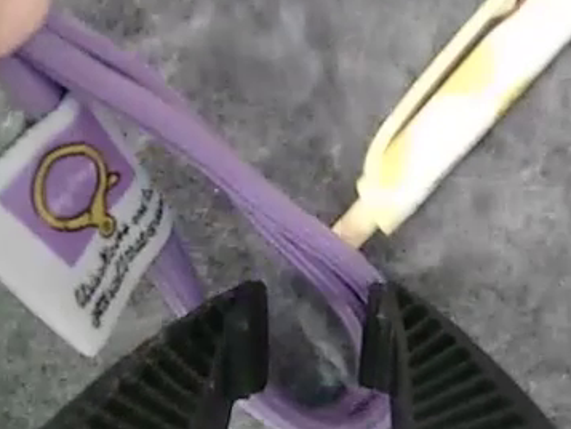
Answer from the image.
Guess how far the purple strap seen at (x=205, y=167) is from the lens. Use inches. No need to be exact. Roughly 5 in.
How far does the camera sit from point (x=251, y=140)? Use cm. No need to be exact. I'd estimate 13 cm.
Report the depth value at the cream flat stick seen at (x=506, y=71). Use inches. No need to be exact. Depth: 5 in.
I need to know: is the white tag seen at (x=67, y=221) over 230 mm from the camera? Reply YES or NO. NO
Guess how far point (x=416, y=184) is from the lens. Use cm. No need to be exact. Its depth is about 12 cm.
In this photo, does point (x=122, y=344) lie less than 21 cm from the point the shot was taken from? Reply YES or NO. YES
